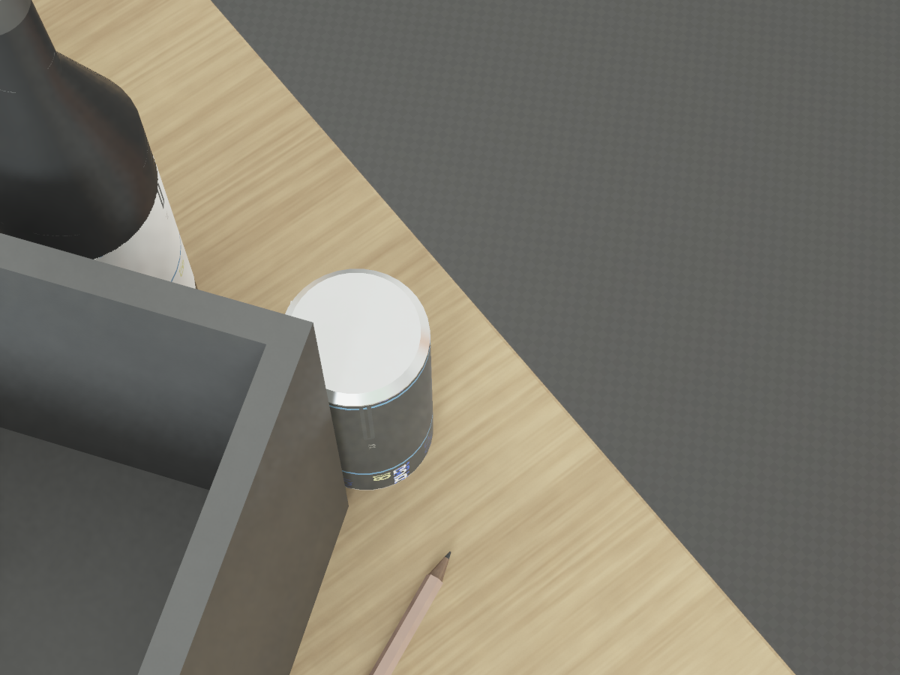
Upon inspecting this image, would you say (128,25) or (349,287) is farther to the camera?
(128,25)

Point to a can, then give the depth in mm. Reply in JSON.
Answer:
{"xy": [373, 372], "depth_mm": 693}

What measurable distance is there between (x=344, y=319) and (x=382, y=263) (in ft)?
0.50

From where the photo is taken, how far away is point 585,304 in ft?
6.10

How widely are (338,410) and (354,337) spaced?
0.106ft

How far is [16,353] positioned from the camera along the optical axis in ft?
2.27

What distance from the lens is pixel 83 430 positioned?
0.77 meters

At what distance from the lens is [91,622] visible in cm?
77.0

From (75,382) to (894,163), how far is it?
4.707 ft

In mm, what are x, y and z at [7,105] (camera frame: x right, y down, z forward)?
(-168, -88, 610)

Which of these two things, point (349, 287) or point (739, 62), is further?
point (739, 62)

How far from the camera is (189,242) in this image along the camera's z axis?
856 millimetres

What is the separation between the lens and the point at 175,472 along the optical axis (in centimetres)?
78.5

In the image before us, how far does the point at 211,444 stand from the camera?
28.56 inches

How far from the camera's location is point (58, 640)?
0.77 meters

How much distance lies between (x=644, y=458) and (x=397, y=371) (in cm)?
112.3

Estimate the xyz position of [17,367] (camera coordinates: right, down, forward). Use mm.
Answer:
(-191, 13, 710)

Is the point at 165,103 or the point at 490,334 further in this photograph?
the point at 165,103
